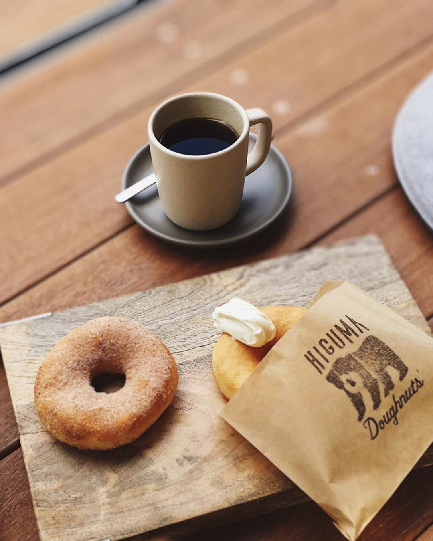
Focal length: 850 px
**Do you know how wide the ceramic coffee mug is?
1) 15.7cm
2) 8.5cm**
2)

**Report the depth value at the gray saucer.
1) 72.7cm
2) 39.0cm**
1)

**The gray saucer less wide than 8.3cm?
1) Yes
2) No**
2)

